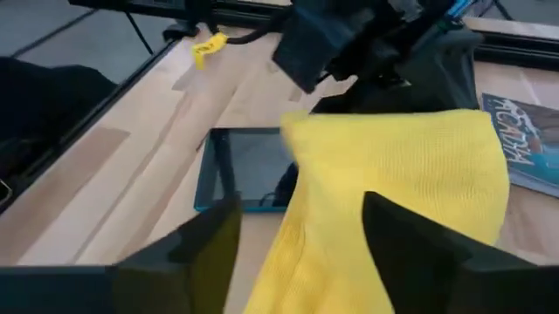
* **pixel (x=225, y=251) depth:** 80 millimetres
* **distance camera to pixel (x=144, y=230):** 248 millimetres
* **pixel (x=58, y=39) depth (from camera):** 2228 millimetres
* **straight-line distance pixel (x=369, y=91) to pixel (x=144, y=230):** 217 millimetres
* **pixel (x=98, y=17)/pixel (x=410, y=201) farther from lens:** pixel (x=98, y=17)
